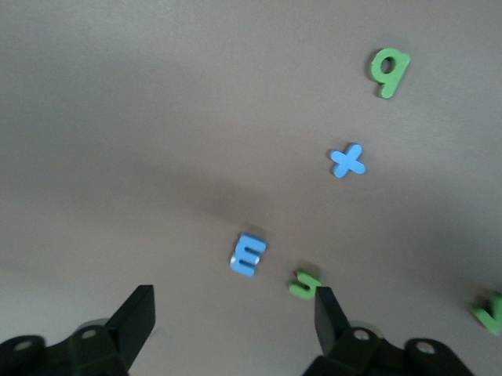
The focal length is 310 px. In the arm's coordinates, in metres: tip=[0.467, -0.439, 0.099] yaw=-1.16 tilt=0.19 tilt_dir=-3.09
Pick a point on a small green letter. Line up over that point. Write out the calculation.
Small green letter: pixel (398, 59)
Going straight down, the gripper lands at: (249, 228)
Offset right in the image ≈ 0.111 m
Offset up in the image ≈ 0.136 m
Image right, in the arm's axes = (cos(yaw), sin(yaw)) = (cos(-1.16), sin(-1.16)) = (0.399, -0.917)
Image up, in the arm's axes = (-sin(yaw), cos(yaw)) = (0.917, 0.399)
Move = offset right * image right + offset up * image up = 0.111 * (0.399, -0.917) + 0.136 * (0.917, 0.399) = (0.169, -0.048) m
Target = tip + move = (0.467, -0.439) + (0.169, -0.048) = (0.636, -0.487) m
Distance to move = sqrt(0.169^2 + (-0.048)^2) = 0.176 m
Lined up before moving (within 0.02 m)? 0.176 >= 0.02, so no
